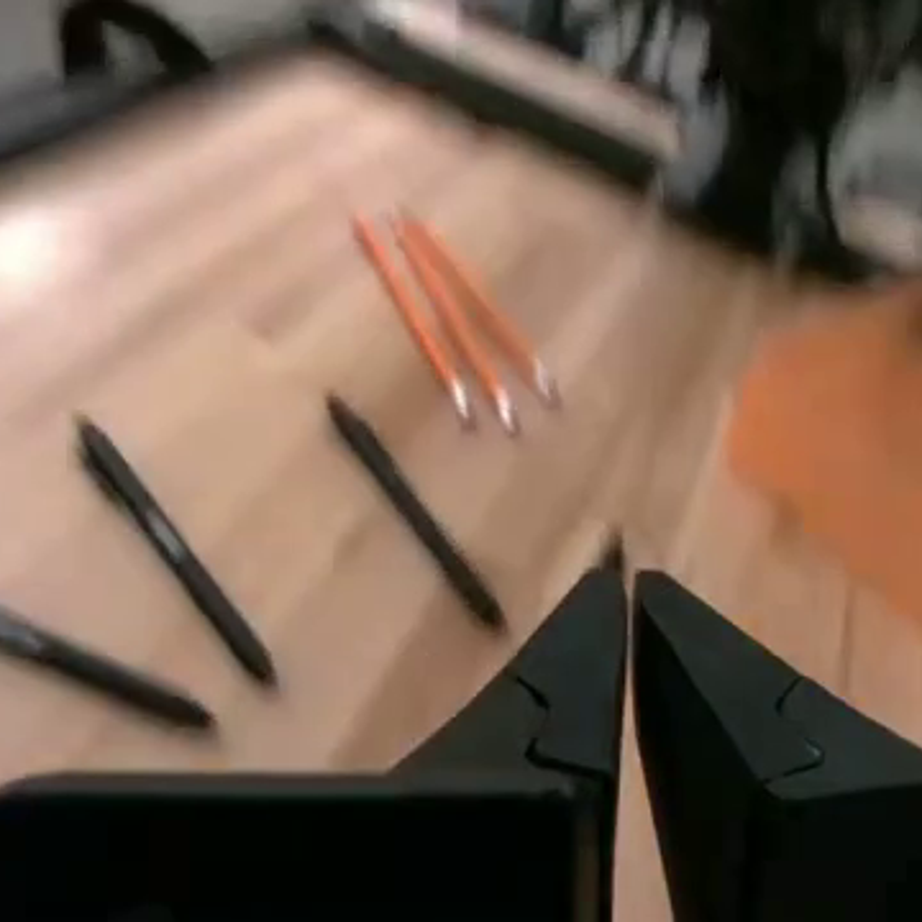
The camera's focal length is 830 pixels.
So is the orange pencils @ (452, 318) left of the fingers, or right of them? Answer in a sentence.
Answer: For alignment with the orange pencils @ (452, 318), the direction of travel is left.
Along the gripper's forward direction, how far do the fingertips have left to the orange pencils @ (452, 318)? Answer in a sentence.
Answer: The forward offset of the orange pencils @ (452, 318) from the gripper's fingertips along the approach axis is 37.8 centimetres.
